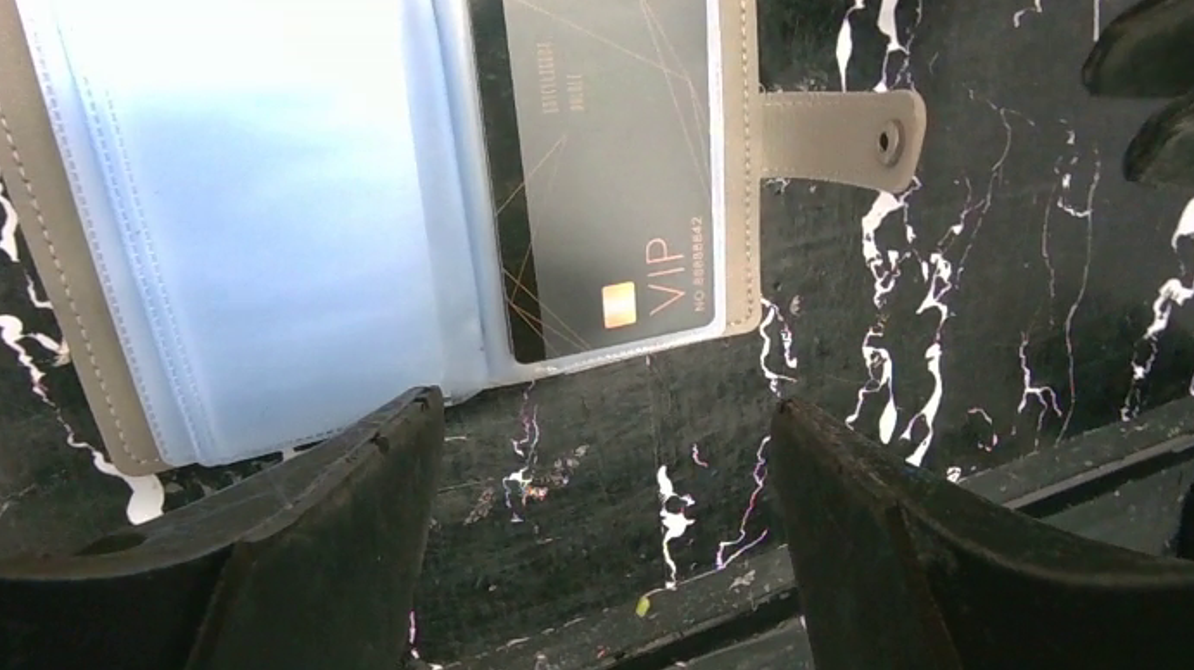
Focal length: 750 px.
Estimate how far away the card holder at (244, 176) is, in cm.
14.6
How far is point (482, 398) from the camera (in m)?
0.192
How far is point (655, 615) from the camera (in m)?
0.240
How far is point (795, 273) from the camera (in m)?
0.213
